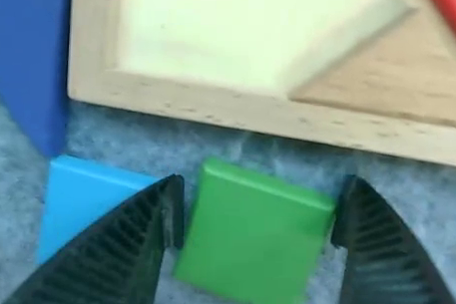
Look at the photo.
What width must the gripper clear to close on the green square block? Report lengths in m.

0.034 m

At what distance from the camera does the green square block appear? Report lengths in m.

0.116 m

